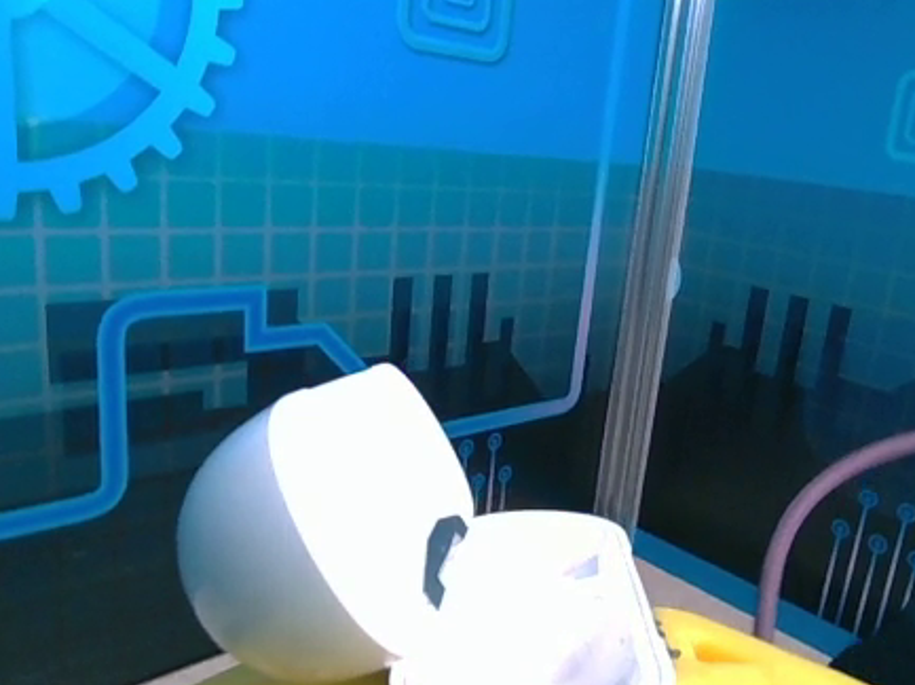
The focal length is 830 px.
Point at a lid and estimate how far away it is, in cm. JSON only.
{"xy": [328, 510], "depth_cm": 6.4}
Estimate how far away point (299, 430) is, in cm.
6.9
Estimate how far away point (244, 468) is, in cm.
6.4
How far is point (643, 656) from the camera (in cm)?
6.3
